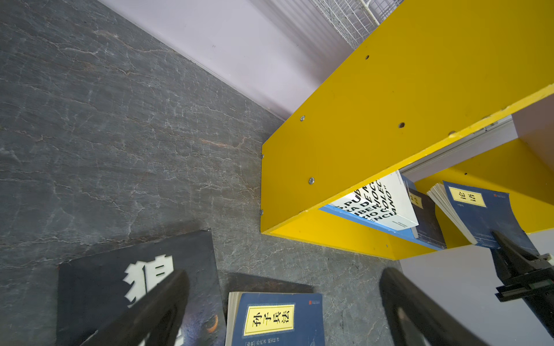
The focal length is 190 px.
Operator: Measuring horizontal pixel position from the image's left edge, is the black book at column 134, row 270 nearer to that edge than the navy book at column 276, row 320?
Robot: yes
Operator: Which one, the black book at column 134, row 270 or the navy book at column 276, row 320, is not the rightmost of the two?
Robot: the black book
